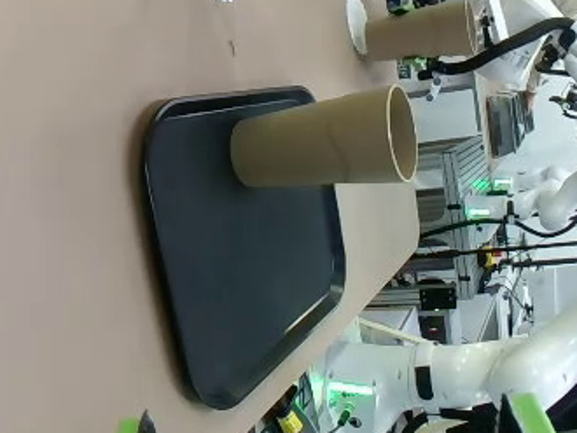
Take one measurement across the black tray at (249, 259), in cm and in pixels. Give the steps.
Physical size ≈ 26.4 cm
Edge pixels: (217, 96), (273, 367)
Size in pixels = √((273 - 217)² + (367 - 96)²) = 277 px
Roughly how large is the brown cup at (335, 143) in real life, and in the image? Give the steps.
Physical size ≈ 16.9 cm
Edge pixels: (233, 161), (414, 131)
Size in pixels = √((414 - 233)² + (161 - 131)²) = 183 px
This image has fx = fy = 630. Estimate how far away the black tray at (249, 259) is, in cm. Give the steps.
Depth = focal length × physical size / size in pixels = 630 × 26.4 / 277 = 60.0 cm
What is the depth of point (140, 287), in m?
0.448
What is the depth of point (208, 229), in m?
0.533
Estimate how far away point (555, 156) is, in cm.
335.5
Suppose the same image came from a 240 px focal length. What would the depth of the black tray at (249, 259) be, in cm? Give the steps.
Depth = focal length × physical size / size in pixels = 240 × 26.4 / 277 = 22.9 cm
